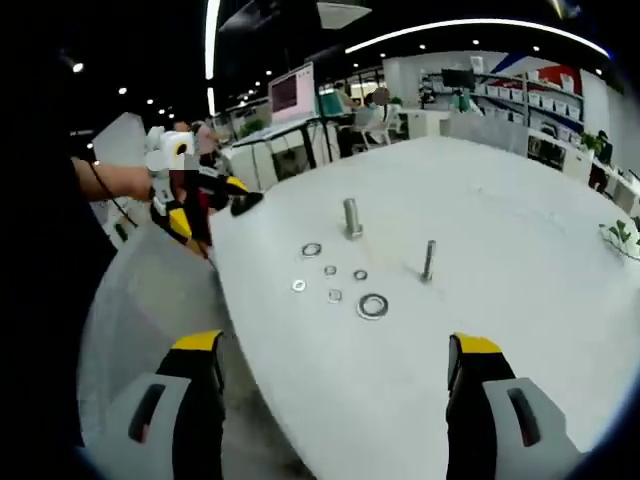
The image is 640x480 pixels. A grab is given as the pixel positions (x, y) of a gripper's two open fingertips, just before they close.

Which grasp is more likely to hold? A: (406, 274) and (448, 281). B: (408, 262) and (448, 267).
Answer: B

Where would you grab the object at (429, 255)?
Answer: [[416, 261], [441, 265]]

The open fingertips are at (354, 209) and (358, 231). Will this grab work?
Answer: Yes

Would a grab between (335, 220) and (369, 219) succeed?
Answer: Yes

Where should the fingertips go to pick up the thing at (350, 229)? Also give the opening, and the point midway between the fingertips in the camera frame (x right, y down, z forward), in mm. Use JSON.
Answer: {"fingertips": [[339, 222], [365, 218]], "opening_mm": 38, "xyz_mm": [36, -35, 303]}

